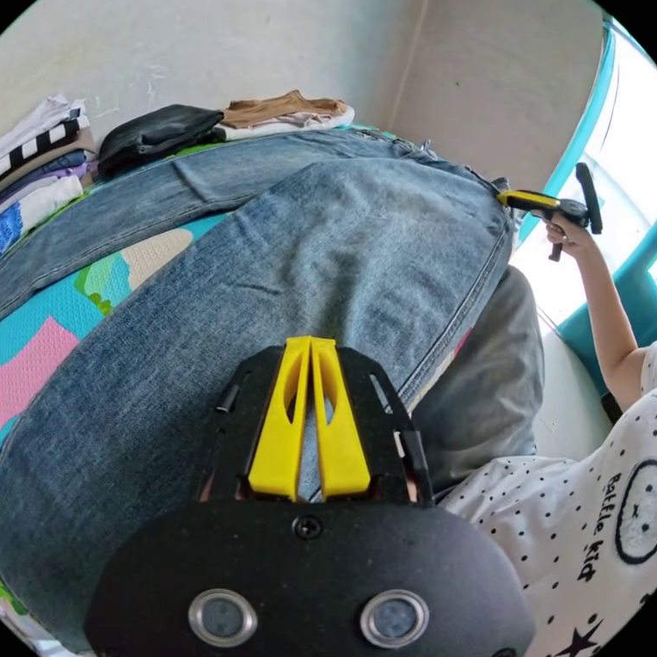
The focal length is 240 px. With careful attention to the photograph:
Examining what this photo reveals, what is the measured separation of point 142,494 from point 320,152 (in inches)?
25.47

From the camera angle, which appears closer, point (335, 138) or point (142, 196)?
point (142, 196)

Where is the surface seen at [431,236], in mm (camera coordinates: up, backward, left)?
(130, -312, -146)

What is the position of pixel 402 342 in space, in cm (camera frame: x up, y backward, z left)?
(-1.3, -22.8, -7.2)

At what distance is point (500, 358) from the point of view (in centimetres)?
36.8

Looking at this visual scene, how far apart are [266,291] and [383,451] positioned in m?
0.188

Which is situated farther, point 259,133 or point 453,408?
point 259,133

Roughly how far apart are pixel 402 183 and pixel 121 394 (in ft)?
1.524

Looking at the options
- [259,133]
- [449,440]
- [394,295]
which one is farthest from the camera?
[259,133]

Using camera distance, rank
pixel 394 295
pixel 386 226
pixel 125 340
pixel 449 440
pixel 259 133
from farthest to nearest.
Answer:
1. pixel 259 133
2. pixel 449 440
3. pixel 386 226
4. pixel 394 295
5. pixel 125 340

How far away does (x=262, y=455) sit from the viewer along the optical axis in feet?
0.214

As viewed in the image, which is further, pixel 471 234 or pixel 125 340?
pixel 471 234

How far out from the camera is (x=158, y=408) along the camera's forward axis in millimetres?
154

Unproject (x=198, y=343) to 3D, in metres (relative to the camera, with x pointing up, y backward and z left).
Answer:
(-0.012, -0.187, 0.111)

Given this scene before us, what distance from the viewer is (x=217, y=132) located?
20.28 inches

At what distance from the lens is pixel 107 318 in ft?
0.574

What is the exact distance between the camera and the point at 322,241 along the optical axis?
0.877 feet

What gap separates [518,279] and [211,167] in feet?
2.080

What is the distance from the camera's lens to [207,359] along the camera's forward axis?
18.2 centimetres

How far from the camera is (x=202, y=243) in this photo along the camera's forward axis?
231 mm

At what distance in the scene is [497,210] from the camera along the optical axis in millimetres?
419

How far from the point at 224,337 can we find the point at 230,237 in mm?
121

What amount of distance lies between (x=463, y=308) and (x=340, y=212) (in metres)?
0.196
